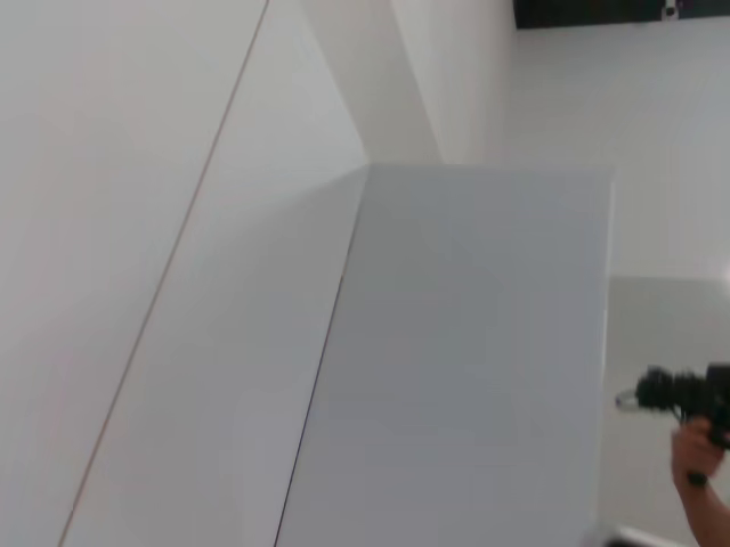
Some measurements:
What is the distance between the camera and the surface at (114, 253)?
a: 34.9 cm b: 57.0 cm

b

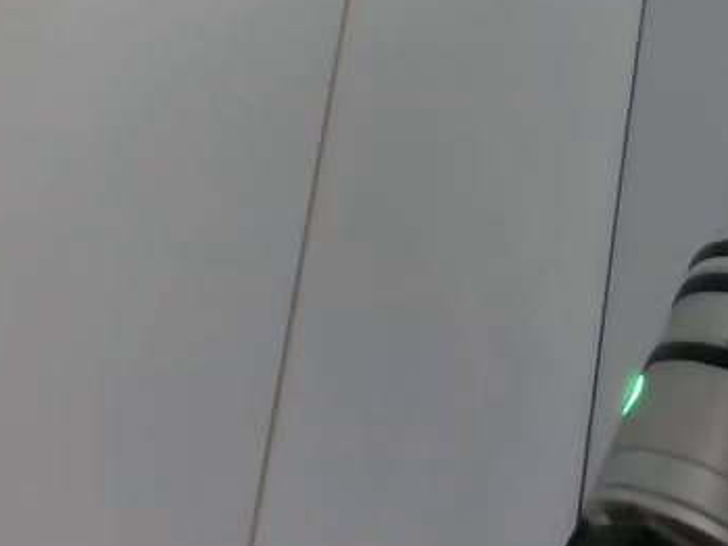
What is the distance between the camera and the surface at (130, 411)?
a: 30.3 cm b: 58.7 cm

b

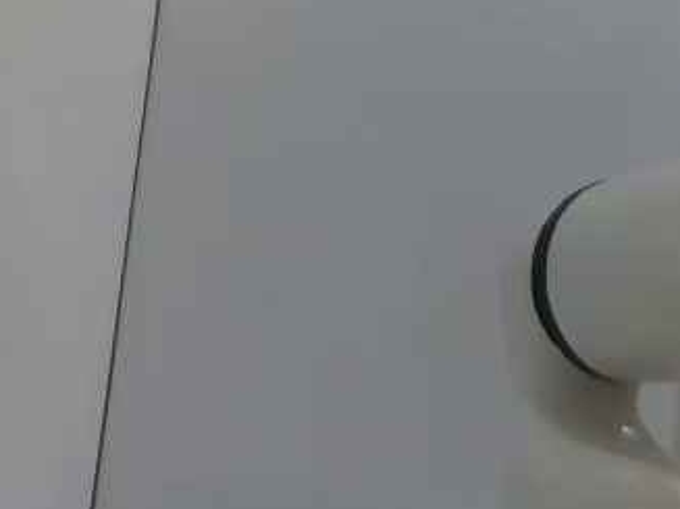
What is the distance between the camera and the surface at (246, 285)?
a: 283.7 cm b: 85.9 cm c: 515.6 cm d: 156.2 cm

b

